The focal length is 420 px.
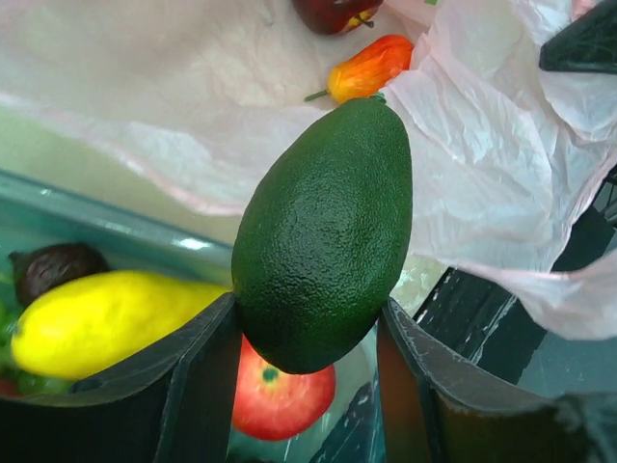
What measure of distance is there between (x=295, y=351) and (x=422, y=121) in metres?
0.196

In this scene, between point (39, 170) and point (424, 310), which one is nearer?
point (39, 170)

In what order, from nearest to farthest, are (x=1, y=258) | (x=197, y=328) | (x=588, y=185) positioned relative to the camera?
(x=197, y=328)
(x=588, y=185)
(x=1, y=258)

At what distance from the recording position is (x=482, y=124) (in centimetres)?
24.4

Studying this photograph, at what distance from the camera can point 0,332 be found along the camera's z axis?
23.5 centimetres

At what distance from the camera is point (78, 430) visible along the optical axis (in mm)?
48

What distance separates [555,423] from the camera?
1.43 inches

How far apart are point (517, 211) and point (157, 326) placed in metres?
0.202

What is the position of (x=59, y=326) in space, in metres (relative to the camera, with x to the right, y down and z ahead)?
(-0.121, 0.046, 0.207)

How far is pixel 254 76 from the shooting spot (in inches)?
13.31

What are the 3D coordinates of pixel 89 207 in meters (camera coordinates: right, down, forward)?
(-0.114, -0.012, 0.221)

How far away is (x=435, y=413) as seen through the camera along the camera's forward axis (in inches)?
2.52

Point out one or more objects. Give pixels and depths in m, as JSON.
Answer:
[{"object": "avocado", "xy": [327, 222], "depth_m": 0.116}, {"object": "yellow fruit", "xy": [111, 318], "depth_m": 0.214}, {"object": "small orange-red fruit", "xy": [370, 68], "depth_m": 0.317}]

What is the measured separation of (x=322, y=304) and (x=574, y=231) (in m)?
0.381

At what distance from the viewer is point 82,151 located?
0.983 ft

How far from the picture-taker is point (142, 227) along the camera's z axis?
0.742ft

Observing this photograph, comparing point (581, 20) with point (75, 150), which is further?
point (75, 150)

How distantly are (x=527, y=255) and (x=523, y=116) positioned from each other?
79 mm
